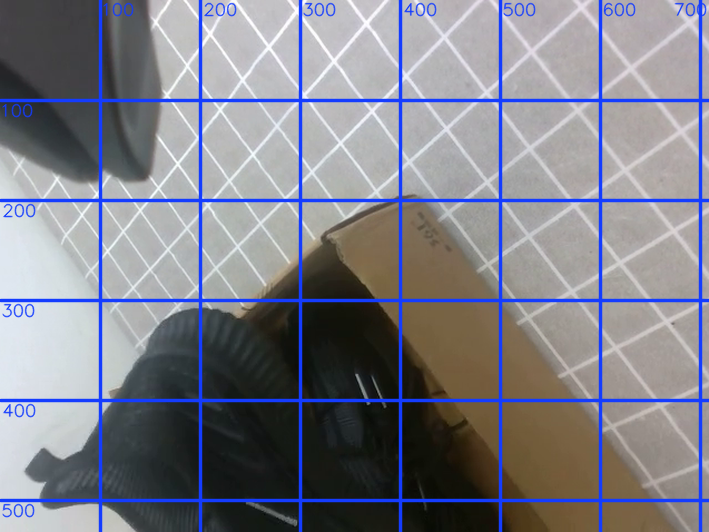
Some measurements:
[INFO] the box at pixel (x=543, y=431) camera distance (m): 0.439
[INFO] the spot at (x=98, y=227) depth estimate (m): 0.723
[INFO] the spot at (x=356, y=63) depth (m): 0.501
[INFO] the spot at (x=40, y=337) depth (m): 0.701
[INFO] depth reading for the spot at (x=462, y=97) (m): 0.466
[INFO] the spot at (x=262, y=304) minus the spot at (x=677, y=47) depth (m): 0.078
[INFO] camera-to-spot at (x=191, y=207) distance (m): 0.640
